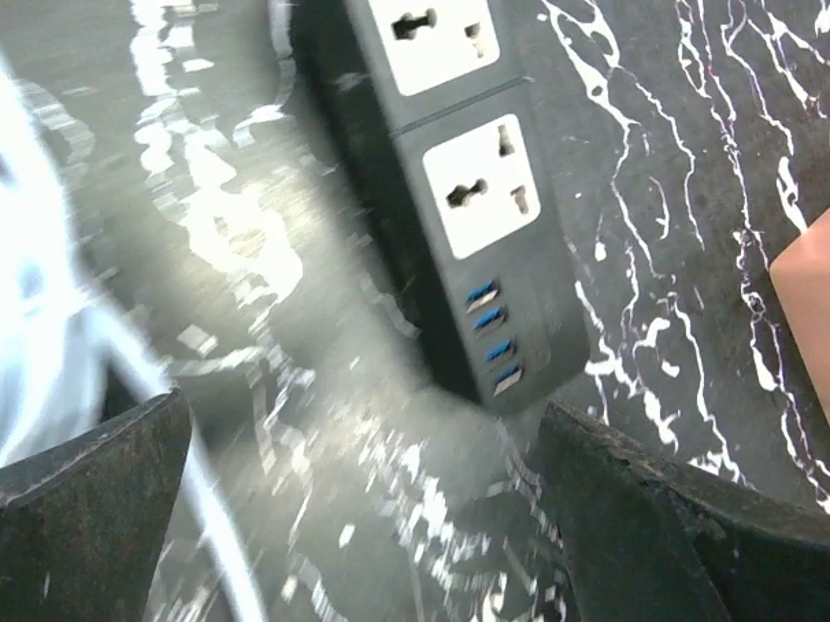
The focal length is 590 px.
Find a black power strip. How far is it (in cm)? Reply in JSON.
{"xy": [414, 71], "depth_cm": 16.5}
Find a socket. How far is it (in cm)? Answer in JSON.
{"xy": [437, 34], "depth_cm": 16.5}
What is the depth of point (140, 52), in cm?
17.9
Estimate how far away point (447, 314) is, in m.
0.19
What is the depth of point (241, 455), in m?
0.20
